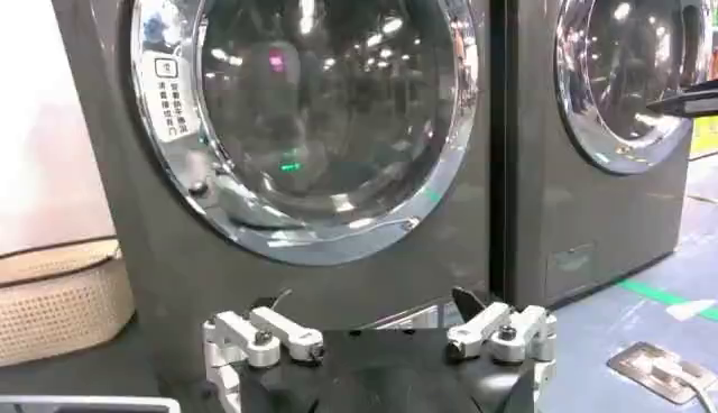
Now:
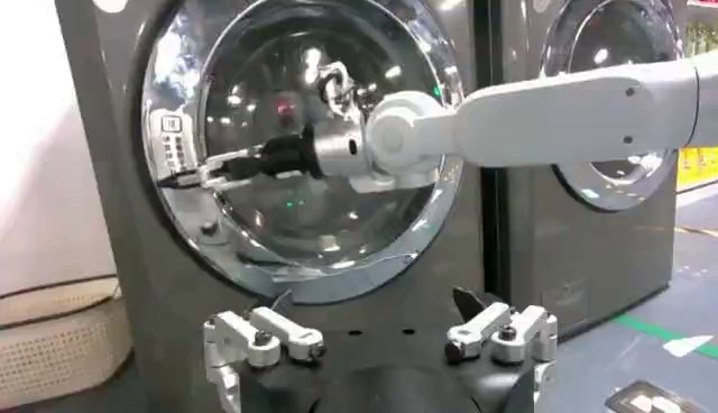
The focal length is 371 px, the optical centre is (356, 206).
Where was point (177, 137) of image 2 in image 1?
[173, 83]
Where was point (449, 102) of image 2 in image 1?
[460, 57]
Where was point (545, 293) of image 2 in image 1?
[551, 256]
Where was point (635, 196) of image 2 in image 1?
[645, 162]
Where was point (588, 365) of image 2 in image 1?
[590, 328]
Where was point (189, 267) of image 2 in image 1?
[189, 224]
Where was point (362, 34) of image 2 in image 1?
out of view
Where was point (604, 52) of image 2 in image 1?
[625, 6]
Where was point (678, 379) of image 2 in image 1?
[679, 341]
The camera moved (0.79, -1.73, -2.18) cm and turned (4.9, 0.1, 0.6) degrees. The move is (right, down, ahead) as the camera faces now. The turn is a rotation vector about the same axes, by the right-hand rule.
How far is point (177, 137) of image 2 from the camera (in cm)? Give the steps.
In image 1: (173, 83)
Lens distortion: small
With the camera's turn undone = (173, 83) rotated by (-4.9, -0.1, -0.6) degrees = (175, 119)
Parallax in y = 119 - 137 = -18 px
Pixels from centre = 119 - 206 = -87 px
Depth = (focal length * move down - pixels from centre * move ahead) / parallax = (371 * (-1.73) - (-87) * (-2.18)) / (-18) = (-641.83 - 189.66) / (-18) = -831.49 / (-18) = 46.2 cm
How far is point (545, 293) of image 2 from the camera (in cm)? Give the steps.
In image 1: (551, 256)
Lens distortion: small
With the camera's turn undone = (551, 256) rotated by (-4.9, -0.1, -0.6) degrees = (554, 287)
Parallax in x = 554 - 545 = 9 px, too small to triangulate
Estimated depth: about 84.7 cm
